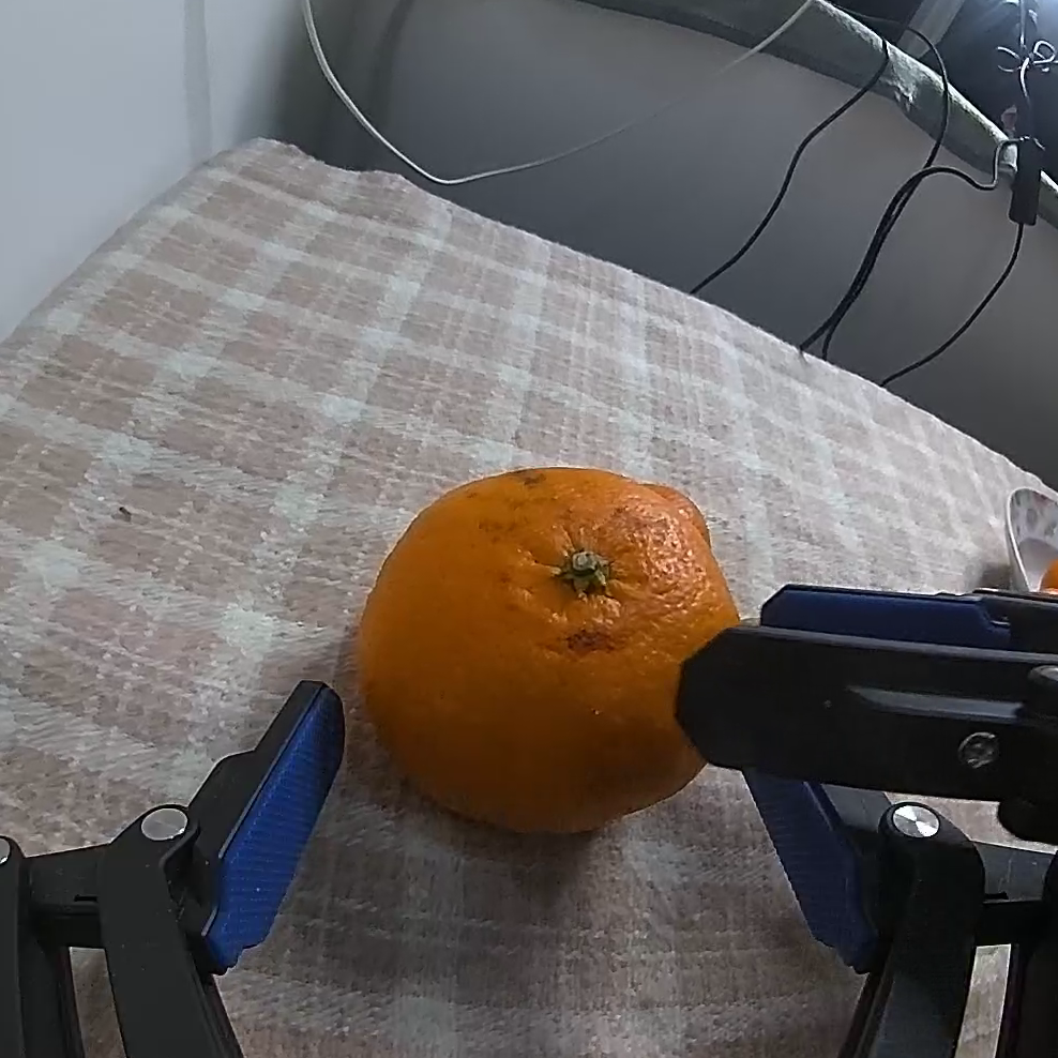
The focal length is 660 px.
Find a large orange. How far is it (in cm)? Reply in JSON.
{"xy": [531, 619], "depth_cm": 10.3}
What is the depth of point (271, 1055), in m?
0.080
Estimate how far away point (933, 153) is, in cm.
35.7
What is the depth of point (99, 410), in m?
0.153
